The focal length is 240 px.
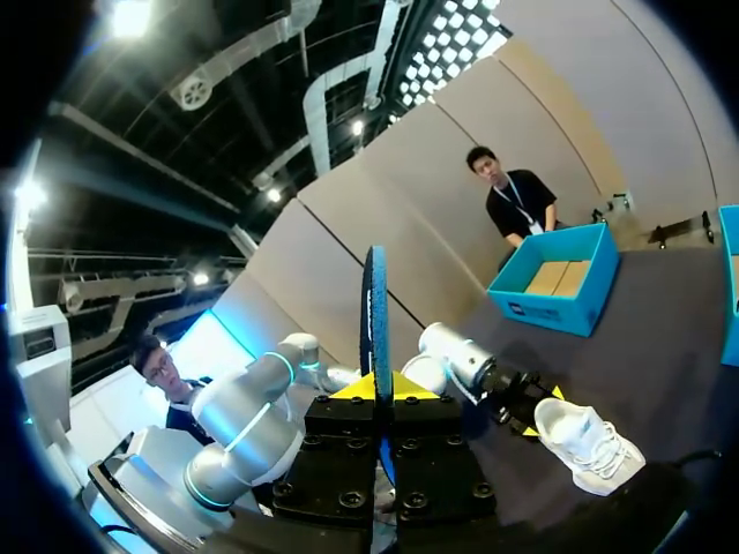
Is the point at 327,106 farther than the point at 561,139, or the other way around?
the point at 327,106

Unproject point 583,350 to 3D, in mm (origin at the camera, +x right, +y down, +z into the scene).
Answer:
(490, 165, 439)

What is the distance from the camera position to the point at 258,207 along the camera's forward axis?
5423 millimetres

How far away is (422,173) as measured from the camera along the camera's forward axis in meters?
1.81

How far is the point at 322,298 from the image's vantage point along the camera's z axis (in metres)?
1.79

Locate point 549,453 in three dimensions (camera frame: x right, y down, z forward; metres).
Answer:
(0.333, 0.346, 0.321)

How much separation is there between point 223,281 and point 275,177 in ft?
10.20

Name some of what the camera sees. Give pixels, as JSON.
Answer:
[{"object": "insole", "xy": [377, 335]}, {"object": "shoe", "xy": [582, 443]}]

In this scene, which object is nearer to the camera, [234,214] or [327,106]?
[327,106]

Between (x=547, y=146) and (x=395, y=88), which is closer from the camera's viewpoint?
(x=547, y=146)

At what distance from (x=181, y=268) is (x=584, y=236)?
7.33 m

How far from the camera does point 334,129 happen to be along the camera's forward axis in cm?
529.8

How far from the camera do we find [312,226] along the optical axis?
1611mm

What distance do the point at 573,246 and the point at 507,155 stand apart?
1.49 meters

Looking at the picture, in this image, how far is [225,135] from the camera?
125.55 inches

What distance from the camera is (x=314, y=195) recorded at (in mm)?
1601

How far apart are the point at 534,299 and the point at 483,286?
159.0 cm

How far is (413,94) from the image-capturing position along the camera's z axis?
4316mm
